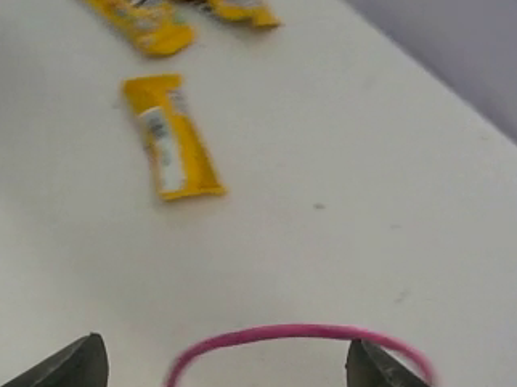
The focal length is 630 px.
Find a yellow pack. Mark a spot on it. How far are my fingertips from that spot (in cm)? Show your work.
Where the fingertips would meet: pixel (225, 352), depth ≈ 14.9 cm
Yellow pack: pixel (182, 167), depth ≈ 55.4 cm
Ahead = object depth − fingertip depth = 55.4 − 14.9 = 40.5 cm
Right of the fingertips ≈ -5.6 cm
Down from the fingertips ≈ -11.7 cm
Straight-line distance = √(ahead² + right² + down²) = √(40.5² + (-5.6)² + (-11.7)²) = 42.5 cm
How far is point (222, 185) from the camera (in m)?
0.570
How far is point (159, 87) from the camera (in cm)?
58.3
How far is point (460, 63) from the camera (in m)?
0.655
